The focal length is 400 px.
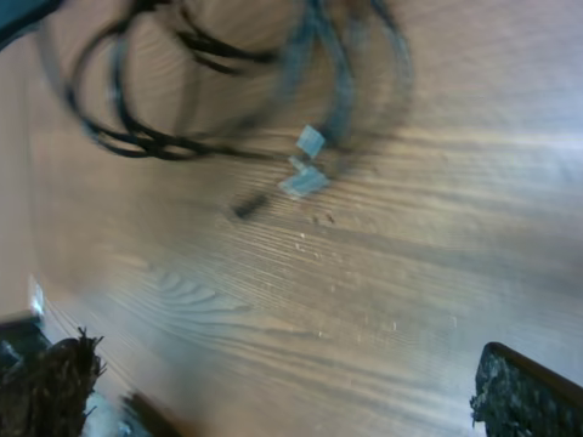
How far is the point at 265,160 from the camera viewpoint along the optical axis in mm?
340

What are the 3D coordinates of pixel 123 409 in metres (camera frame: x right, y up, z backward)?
(-0.236, -0.269, -0.551)

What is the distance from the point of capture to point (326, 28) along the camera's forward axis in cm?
28.5

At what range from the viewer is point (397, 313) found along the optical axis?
0.889 feet

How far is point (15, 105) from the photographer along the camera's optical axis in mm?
750

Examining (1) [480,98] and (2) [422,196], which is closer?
(1) [480,98]

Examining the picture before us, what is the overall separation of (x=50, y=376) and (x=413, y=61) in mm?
245

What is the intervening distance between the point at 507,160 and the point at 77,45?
1.981 ft

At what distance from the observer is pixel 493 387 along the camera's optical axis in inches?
3.50

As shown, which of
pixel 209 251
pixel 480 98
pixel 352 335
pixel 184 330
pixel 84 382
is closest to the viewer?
pixel 84 382

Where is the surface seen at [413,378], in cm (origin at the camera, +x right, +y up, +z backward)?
(8.3, -10.8, -26.8)

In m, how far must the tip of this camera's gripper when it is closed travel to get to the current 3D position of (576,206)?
0.182

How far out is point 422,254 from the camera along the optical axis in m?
0.255

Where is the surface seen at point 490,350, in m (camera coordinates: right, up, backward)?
(0.046, -0.031, -0.092)

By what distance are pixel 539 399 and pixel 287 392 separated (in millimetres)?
308

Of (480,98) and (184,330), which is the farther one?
(184,330)

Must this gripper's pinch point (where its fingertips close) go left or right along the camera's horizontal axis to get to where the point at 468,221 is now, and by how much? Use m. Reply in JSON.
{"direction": "right", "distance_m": 0.105}

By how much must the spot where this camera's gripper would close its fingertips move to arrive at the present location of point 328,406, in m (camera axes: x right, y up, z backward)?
(0.031, -0.119, -0.226)

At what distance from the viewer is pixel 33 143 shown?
0.756m

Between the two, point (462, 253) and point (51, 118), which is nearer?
point (462, 253)

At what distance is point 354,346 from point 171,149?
283mm

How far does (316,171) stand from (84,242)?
488 millimetres

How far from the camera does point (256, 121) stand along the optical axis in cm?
34.2

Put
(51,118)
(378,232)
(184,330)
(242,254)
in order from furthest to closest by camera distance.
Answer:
(51,118) > (184,330) > (242,254) > (378,232)

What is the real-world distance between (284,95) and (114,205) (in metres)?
0.339

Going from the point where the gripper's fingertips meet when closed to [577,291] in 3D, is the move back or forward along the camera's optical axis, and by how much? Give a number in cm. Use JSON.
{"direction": "forward", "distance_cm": 10.6}

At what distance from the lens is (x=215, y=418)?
43.2cm
